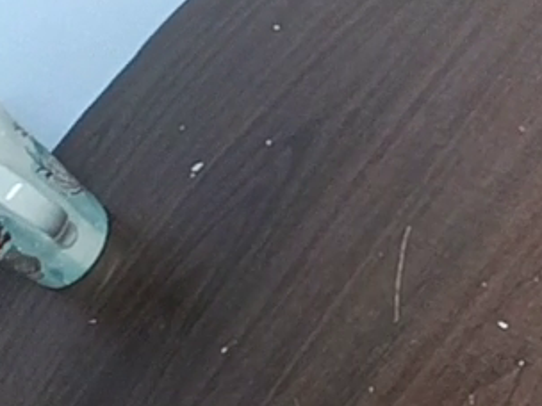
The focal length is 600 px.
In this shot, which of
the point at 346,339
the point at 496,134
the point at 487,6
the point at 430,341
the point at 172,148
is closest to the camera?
the point at 430,341

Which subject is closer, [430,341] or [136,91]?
[430,341]

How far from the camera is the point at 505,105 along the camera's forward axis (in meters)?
0.336

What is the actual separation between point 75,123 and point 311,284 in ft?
1.016

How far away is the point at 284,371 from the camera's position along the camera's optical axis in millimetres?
306

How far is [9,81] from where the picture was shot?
18.80 inches

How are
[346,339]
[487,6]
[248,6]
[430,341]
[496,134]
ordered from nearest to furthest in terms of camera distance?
[430,341]
[346,339]
[496,134]
[487,6]
[248,6]

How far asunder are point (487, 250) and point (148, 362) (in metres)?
0.206

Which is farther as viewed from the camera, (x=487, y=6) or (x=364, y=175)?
(x=487, y=6)

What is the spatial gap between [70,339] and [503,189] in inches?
11.53

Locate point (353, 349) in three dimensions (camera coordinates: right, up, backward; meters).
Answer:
(0.042, -0.074, -0.295)

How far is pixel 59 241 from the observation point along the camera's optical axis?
38.3cm

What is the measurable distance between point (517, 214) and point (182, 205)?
0.718 ft

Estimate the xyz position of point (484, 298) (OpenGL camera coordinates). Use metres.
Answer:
(0.104, -0.046, -0.279)

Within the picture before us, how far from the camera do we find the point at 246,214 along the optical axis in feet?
1.235

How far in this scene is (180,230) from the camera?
394 millimetres

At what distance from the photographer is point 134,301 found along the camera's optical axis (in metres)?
0.379

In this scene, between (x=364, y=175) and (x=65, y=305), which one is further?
(x=65, y=305)

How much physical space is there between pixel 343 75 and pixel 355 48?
27 millimetres

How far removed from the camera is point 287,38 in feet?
1.501

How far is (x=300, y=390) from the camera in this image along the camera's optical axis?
0.969 feet

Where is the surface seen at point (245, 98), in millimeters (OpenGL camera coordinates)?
(-20, 77, -439)

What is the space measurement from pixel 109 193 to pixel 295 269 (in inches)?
7.26
